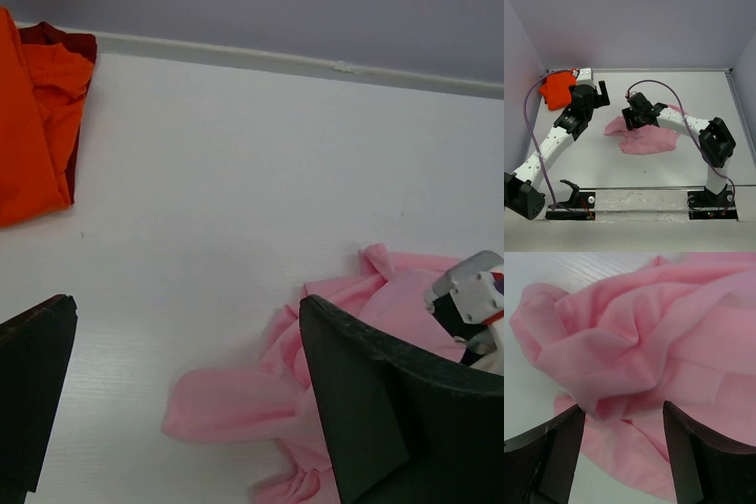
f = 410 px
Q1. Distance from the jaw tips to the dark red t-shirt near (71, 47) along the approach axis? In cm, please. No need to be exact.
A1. That'd be 38 centimeters.

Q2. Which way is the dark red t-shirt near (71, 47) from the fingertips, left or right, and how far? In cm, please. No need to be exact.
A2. That's 14 centimeters to the left.

